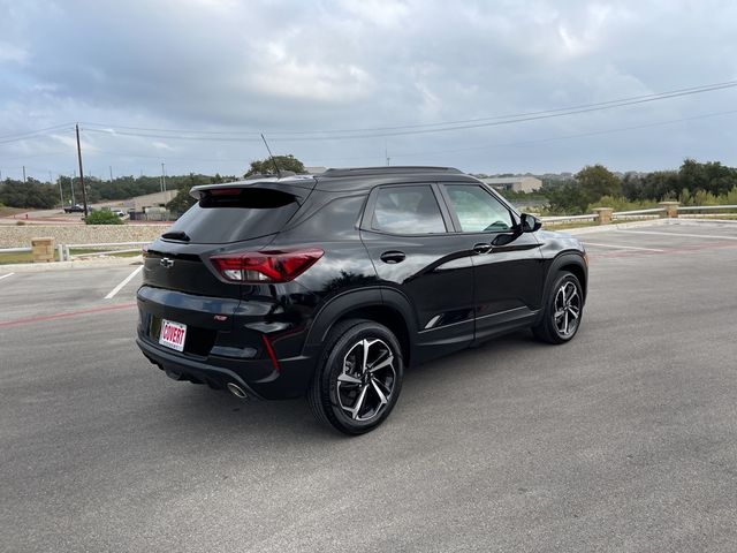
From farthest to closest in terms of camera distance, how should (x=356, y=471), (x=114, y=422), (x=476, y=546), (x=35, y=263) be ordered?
(x=35, y=263) > (x=114, y=422) > (x=356, y=471) > (x=476, y=546)

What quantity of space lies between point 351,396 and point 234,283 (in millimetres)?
1095

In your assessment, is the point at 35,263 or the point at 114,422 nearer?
the point at 114,422

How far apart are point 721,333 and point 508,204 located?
9.94 feet

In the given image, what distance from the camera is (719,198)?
31594mm

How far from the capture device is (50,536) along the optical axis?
8.92 feet

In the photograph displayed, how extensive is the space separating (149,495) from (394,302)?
1871 millimetres

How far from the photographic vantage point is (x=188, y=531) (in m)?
2.73

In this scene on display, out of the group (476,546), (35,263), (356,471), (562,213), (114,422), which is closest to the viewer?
(476,546)

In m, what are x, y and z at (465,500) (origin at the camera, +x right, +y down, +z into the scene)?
(0.51, 1.18, 2.94)

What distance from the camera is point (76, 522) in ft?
9.29

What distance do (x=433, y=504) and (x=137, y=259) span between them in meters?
14.8

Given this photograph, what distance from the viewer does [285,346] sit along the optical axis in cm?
331

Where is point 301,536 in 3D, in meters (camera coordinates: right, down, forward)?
(-0.32, 1.25, 2.68)

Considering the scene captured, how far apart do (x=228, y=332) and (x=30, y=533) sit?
1379 mm

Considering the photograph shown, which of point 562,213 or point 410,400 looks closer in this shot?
point 410,400

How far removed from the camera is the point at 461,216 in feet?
14.7

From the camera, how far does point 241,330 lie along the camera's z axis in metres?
3.30

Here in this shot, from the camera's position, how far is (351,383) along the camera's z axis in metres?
3.63

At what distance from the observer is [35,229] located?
4384cm

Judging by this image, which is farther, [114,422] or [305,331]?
[114,422]

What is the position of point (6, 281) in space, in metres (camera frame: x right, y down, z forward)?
(-8.00, 0.11, 12.30)

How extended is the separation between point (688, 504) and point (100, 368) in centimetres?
492
